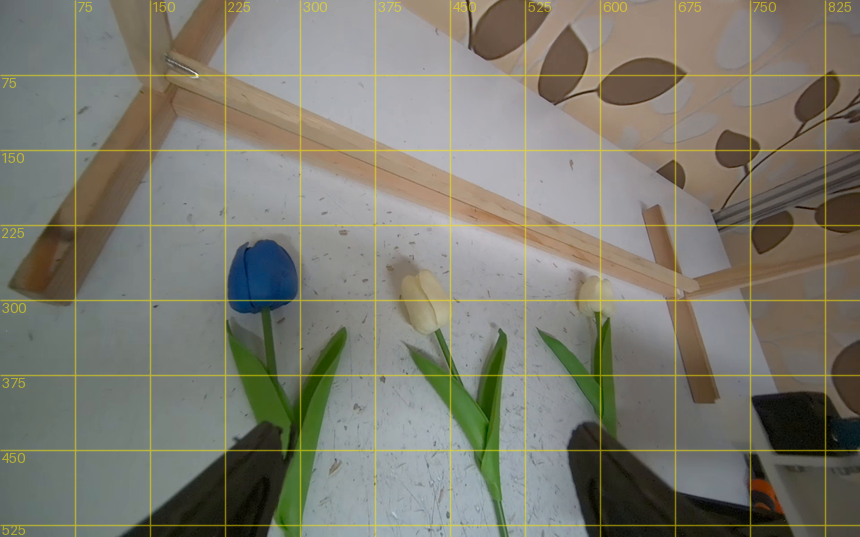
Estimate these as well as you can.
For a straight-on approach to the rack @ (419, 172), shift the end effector 0.8 cm to the left and 4.3 cm up.
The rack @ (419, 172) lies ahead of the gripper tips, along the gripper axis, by 18.6 cm.
